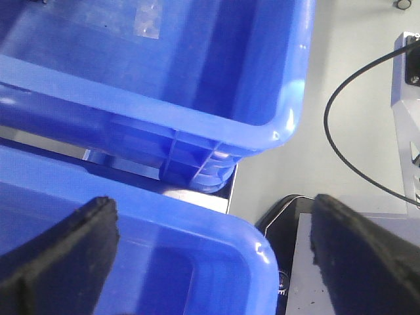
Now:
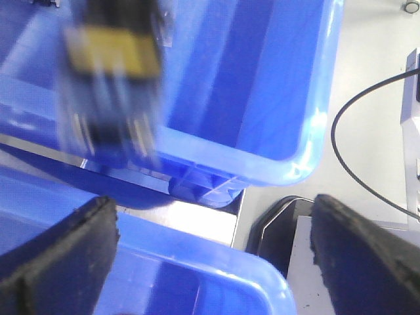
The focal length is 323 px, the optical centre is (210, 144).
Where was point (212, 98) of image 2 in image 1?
[201, 86]
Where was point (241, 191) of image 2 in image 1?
[232, 174]
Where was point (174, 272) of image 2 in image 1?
[167, 256]
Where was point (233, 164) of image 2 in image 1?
[213, 130]
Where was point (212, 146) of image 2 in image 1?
[191, 113]
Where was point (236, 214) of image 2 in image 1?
[228, 198]
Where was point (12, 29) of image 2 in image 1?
[2, 26]
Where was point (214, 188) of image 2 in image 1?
[200, 166]
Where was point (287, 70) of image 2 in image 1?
[268, 48]
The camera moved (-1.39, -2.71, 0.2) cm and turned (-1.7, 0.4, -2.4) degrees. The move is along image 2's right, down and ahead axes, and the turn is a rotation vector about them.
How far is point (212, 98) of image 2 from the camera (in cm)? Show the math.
Match in image 1: (201, 86)
Lens distortion: small
Corrected for the turn = (201, 86) rotated by (1.7, -0.4, 2.4) degrees = (201, 76)
Parallax in y = 76 − 98 = -22 px
Pixels from centre = 76 − 144 = -68 px
Depth = (focal length × move down − pixels from centre × move ahead) / parallax = (323 × (-2.71) − (-68) × 0.2) / (-22) = (-875.33 − (-13.6)) / (-22) = -861.73 / (-22) = 39.2 cm
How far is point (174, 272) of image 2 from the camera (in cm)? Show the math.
Match in image 1: (167, 256)
Lens distortion: small
Corrected for the turn = (167, 256) rotated by (1.7, -0.4, 2.4) degrees = (161, 244)
Parallax in y = 244 − 272 = -28 px
Pixels from centre = 244 − 144 = 100 px
Depth = (focal length × move down − pixels from centre × move ahead) / parallax = (323 × (-2.71) − 100 × 0.2) / (-28) = (-875.33 − 20) / (-28) = -895.33 / (-28) = 32.0 cm
